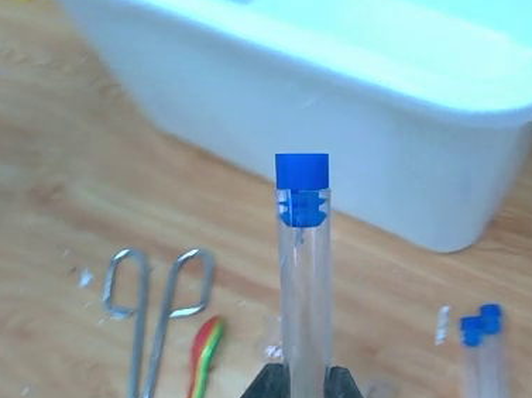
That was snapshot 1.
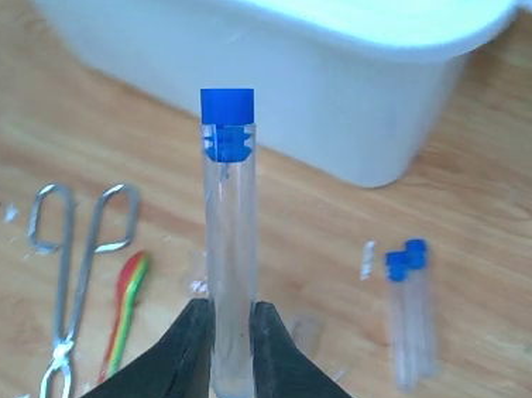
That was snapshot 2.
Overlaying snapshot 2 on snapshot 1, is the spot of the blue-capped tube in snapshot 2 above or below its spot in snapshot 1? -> Above.
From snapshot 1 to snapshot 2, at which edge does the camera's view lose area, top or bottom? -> Top.
